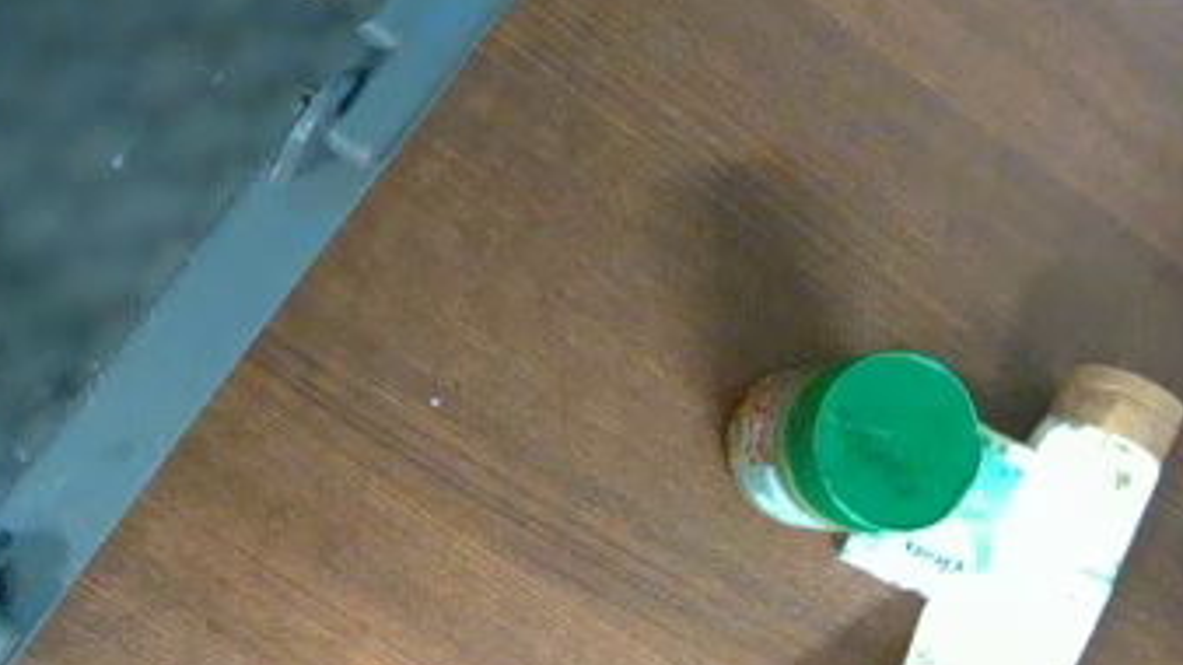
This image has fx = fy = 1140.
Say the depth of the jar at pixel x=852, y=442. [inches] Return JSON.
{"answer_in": 16.0}
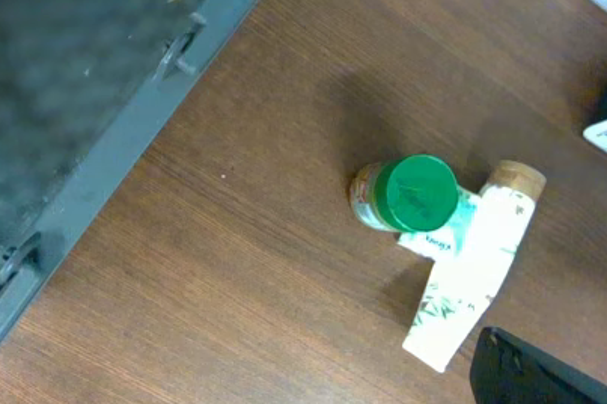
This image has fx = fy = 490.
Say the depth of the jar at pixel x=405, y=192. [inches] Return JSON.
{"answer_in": 16.0}
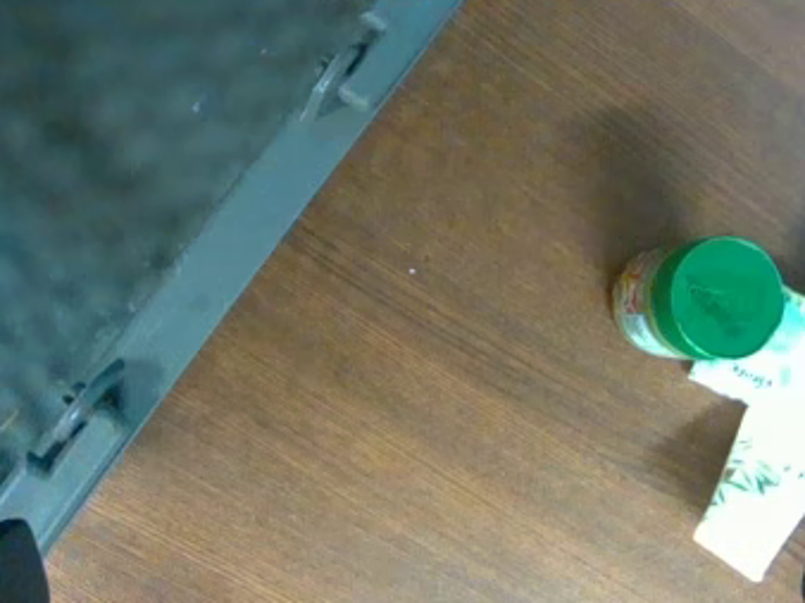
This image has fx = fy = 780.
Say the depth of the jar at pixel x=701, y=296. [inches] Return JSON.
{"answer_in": 16.0}
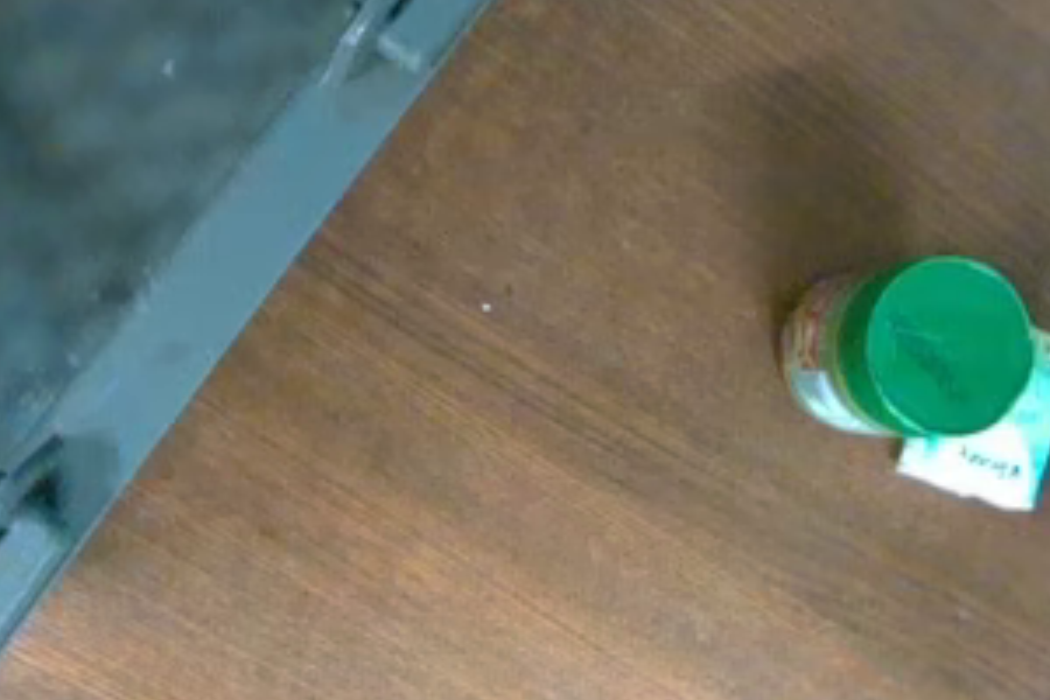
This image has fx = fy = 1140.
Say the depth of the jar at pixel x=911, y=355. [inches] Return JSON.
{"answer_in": 16.0}
